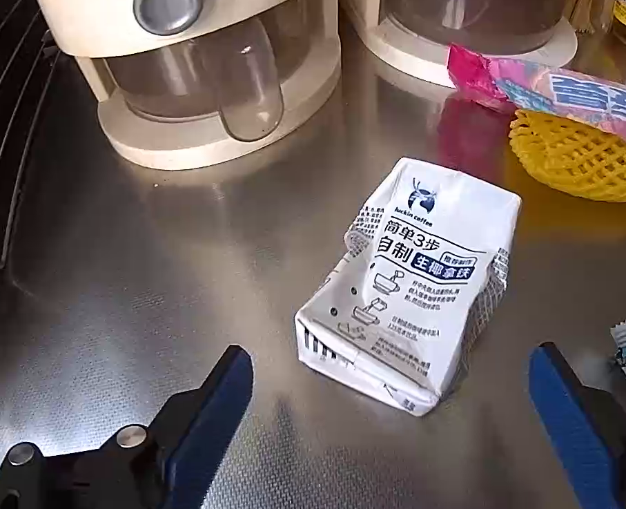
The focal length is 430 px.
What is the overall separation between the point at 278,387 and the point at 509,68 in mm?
158

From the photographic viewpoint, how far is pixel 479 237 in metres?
0.133

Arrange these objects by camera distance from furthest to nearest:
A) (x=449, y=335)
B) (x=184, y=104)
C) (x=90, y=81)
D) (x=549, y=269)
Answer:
(x=90, y=81)
(x=184, y=104)
(x=549, y=269)
(x=449, y=335)

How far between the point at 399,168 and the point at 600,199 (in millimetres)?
98

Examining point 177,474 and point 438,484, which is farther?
point 438,484

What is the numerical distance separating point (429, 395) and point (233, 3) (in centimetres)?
14.9

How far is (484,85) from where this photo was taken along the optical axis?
182 millimetres

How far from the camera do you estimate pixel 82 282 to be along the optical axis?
0.183 m

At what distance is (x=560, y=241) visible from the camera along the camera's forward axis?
0.533 ft

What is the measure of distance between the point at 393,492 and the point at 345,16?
0.277 m

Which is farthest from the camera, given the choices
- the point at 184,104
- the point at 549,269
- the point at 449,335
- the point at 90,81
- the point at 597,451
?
the point at 90,81

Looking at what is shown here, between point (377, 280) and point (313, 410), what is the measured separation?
0.170 feet

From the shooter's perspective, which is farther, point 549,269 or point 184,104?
point 184,104

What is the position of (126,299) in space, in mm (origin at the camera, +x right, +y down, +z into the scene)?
(-83, 20, 175)

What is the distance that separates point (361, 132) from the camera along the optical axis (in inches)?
8.20

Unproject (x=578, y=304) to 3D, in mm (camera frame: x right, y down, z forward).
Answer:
(106, 21, 147)

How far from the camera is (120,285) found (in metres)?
0.179

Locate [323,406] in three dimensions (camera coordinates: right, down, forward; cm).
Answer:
(0.2, 5.3, 14.3)

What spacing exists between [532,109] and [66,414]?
8.97 inches

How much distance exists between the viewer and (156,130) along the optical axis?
0.669ft

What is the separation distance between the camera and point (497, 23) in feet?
0.640

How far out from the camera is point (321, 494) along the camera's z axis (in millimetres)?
127

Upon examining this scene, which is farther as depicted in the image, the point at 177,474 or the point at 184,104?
the point at 184,104
